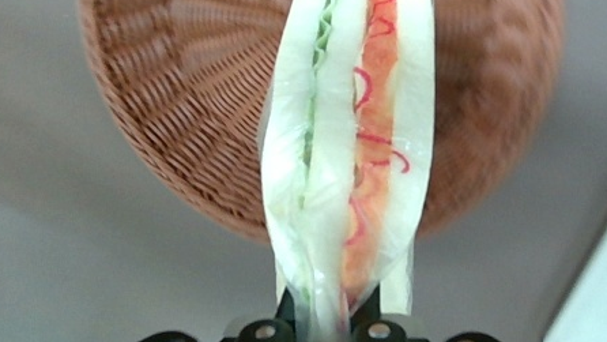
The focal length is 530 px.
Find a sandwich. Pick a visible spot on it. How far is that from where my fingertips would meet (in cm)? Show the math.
Where the fingertips would meet: at (338, 289), depth ≈ 16.3 cm
Sandwich: at (347, 126), depth ≈ 13.8 cm
Ahead = object depth - fingertip depth = 13.8 - 16.3 = -2.5 cm
Right of the fingertips ≈ 0.4 cm
Down from the fingertips ≈ -5.1 cm
Total distance = √(ahead² + right² + down²) = √((-2.5)² + 0.4² + (-5.1)²) = 5.7 cm
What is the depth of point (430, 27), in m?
0.155
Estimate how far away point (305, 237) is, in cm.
12.9
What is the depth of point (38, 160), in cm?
44.2
